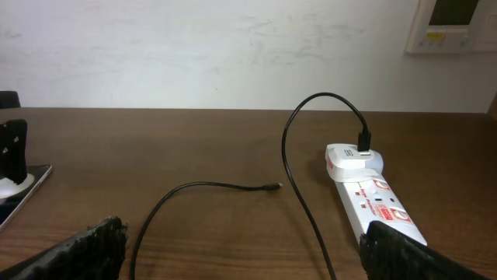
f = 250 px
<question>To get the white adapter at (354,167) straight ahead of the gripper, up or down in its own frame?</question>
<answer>It's down.</answer>
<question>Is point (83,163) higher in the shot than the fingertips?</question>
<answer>Yes.</answer>
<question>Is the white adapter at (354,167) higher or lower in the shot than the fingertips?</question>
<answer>In the shot, the white adapter at (354,167) appears higher than the fingertips.</answer>
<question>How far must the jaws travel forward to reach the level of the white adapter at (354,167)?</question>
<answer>Estimated 0.216 meters.</answer>
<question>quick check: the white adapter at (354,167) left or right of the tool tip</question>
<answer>Looks like right.</answer>
